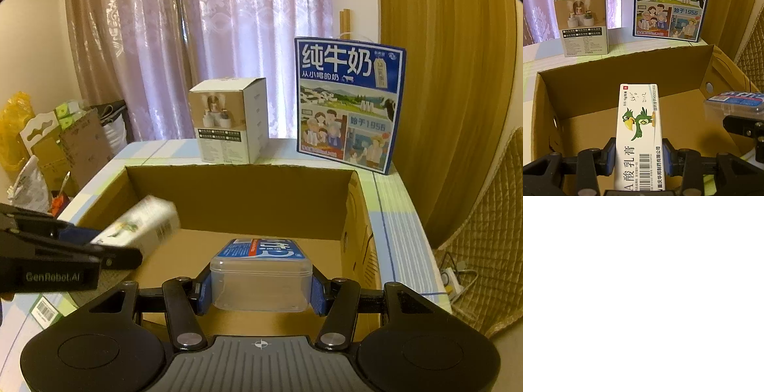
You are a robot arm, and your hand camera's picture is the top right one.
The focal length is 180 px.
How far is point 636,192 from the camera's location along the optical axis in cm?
6.2

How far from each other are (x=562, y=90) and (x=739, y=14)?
0.907 metres

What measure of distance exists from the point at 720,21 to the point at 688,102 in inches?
23.31

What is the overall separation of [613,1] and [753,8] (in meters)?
1.027

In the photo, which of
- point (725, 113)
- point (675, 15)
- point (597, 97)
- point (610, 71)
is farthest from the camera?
point (675, 15)

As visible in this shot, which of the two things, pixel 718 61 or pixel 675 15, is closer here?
pixel 718 61

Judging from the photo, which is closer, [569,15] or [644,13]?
[569,15]

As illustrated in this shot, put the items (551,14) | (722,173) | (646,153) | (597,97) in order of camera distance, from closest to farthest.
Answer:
1. (722,173)
2. (646,153)
3. (597,97)
4. (551,14)

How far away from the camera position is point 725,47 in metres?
0.905

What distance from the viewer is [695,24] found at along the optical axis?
0.530m

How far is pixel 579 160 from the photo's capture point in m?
0.086

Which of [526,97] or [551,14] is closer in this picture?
[526,97]

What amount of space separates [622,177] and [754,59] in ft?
3.034

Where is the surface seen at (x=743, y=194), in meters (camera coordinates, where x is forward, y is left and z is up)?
(0.054, -0.038, -0.037)

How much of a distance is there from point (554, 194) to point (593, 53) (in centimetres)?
47.7

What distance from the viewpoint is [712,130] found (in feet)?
1.144

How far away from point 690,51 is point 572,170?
0.293 meters

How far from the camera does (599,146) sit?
1.017ft

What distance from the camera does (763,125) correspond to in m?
0.129

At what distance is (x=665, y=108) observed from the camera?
1.239 feet

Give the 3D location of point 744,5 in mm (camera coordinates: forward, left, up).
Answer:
(732, -523, 478)

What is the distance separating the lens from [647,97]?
16.3 centimetres

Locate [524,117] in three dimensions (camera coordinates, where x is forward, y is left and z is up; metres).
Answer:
(0.334, 0.265, -0.042)
